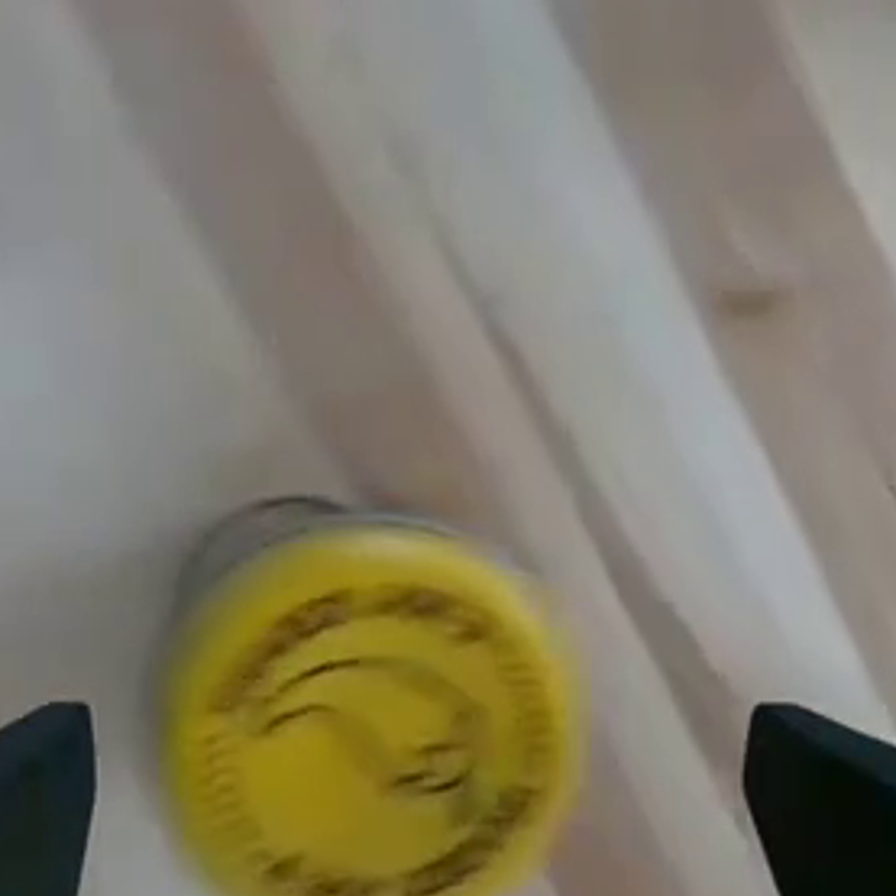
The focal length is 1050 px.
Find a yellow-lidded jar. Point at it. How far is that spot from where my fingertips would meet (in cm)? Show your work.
Where the fingertips would meet: at (427, 748), depth ≈ 10.9 cm
Yellow-lidded jar: at (367, 726), depth ≈ 11.6 cm
Ahead = object depth - fingertip depth = 11.6 - 10.9 = 0.7 cm
Right of the fingertips ≈ -0.6 cm
Down from the fingertips ≈ -0.1 cm
Distance = √(ahead² + right² + down²) = √(0.7² + (-0.6)² + (-0.1)²) = 0.9 cm
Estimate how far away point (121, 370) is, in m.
0.21
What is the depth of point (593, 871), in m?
0.24
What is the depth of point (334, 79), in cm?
21.4
